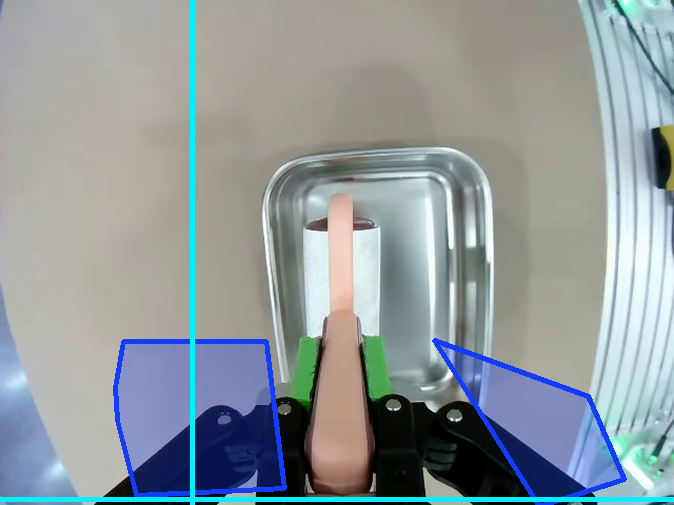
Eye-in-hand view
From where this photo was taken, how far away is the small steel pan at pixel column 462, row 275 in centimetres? 25.2 centimeters.
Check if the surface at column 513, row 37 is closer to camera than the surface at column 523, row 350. Yes.
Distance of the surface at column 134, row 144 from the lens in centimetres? 27.0 centimeters.
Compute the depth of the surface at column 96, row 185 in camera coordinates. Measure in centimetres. 27.9 centimeters.
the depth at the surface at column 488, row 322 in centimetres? 20.9 centimeters.
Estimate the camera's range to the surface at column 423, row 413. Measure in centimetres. 10.5 centimeters.
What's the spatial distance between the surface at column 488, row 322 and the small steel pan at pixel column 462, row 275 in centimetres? 5.0 centimeters.
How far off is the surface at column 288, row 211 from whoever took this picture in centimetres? 24.4 centimeters.
